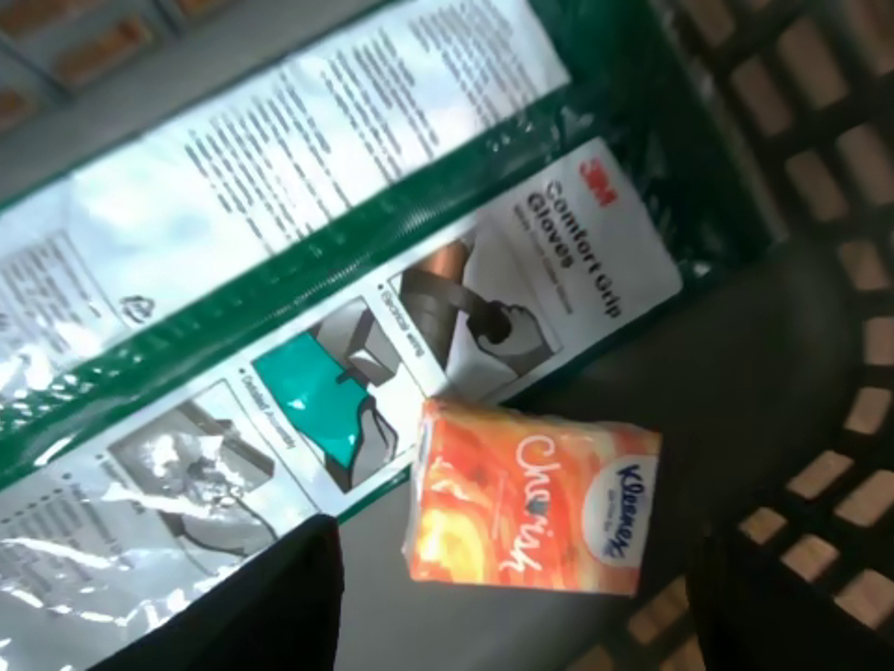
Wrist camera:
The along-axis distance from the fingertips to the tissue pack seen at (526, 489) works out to seven centimetres.
